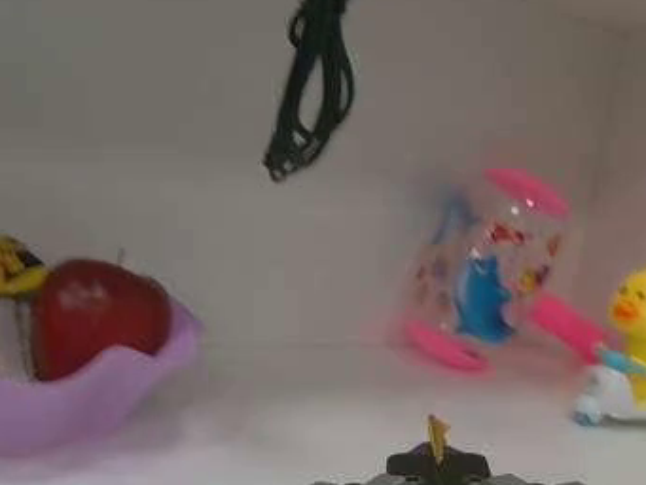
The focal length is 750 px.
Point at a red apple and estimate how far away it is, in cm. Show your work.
Location: (95, 307)
Opposite edges: (33, 320), (169, 320)
Apparent size = 169 - 33 = 136 px
Real size ≈ 7.2 cm
Distance from the camera = focal length × real size / apparent size = 750 × 7.2 / 136 = 39.7 cm
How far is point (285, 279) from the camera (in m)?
0.63
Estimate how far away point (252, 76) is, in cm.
57.5
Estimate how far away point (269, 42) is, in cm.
57.4
